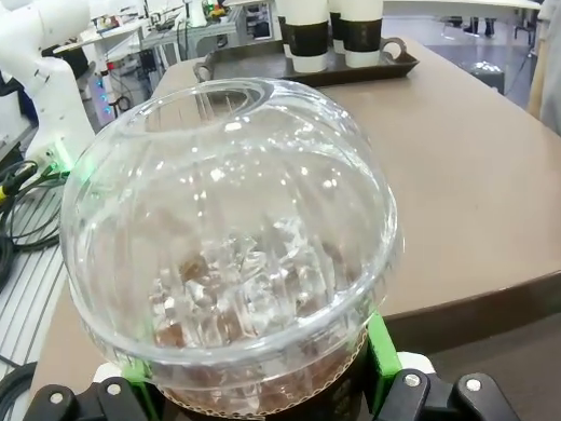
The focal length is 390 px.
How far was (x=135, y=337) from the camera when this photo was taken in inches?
3.18

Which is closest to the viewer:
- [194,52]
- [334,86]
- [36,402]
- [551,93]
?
[36,402]

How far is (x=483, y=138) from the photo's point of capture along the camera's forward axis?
43.4cm

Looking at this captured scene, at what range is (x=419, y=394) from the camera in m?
0.083

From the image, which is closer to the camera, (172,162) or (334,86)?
(172,162)

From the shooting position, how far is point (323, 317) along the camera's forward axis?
0.262 ft

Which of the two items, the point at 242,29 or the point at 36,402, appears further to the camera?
the point at 242,29

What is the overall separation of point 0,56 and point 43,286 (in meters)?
0.463

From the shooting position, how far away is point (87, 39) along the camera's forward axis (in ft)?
6.484

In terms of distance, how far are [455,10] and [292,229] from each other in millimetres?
2116

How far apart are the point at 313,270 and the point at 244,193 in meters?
0.024

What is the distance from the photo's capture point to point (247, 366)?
0.076 m

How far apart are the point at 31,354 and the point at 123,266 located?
1.565ft

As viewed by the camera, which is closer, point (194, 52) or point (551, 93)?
point (551, 93)

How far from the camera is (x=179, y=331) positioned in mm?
80

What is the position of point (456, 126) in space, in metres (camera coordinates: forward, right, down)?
(0.467, 0.230, -0.109)

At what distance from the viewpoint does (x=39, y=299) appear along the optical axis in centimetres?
50.1

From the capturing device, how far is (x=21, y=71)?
631mm

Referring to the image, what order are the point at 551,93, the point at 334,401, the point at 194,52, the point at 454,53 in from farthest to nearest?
the point at 454,53
the point at 194,52
the point at 551,93
the point at 334,401

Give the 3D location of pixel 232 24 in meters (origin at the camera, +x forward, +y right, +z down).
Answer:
(2.153, -0.300, -1.114)

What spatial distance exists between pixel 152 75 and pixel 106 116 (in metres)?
0.701

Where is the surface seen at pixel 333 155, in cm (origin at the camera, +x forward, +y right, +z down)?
(9.7, 1.3, -1.4)

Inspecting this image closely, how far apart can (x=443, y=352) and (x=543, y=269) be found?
0.397 feet
